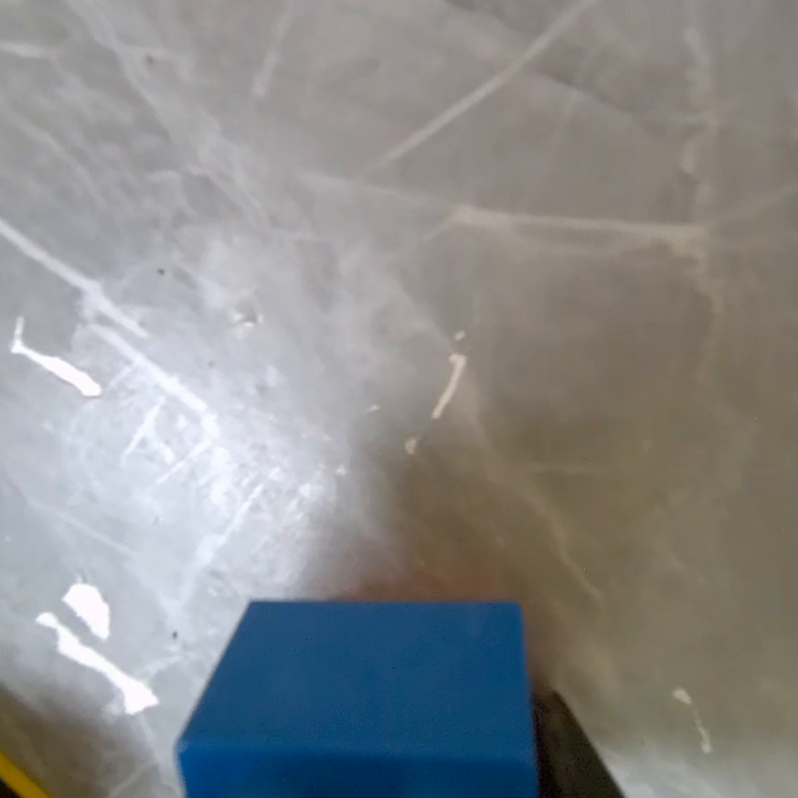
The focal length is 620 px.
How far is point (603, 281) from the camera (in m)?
0.08
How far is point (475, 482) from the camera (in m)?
0.09
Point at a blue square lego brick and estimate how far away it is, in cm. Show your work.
Pixel: (358, 768)
Edges: (179, 762), (535, 762)
Span in the image = 535 - 179 = 356 px
Real span ~ 3.7 cm
Distance = focal length * real span / span in the image = 620 * 3.7 / 356 = 6.4 cm
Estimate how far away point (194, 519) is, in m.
0.09
